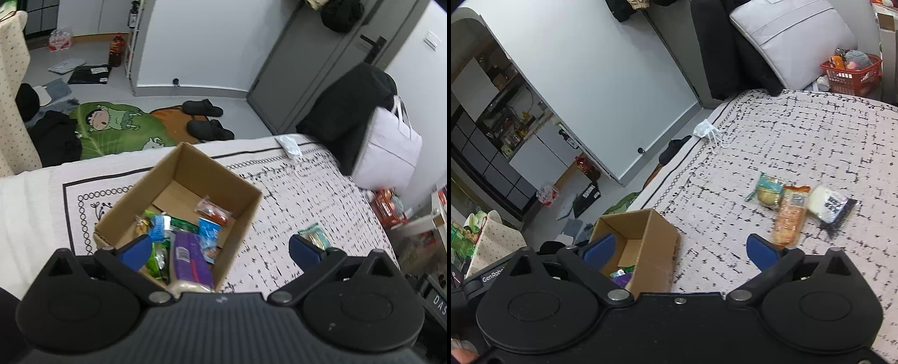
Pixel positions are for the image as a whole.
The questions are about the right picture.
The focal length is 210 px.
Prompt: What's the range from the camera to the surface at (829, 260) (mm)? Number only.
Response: 68

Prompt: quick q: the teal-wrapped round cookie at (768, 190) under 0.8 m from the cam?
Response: yes

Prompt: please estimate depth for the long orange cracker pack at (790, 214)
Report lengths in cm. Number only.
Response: 26.5

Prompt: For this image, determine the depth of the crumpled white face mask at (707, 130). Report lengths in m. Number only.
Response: 0.504

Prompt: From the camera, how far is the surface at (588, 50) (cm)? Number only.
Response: 104.1

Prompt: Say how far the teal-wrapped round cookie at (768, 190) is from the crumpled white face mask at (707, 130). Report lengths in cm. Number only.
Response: 24.1

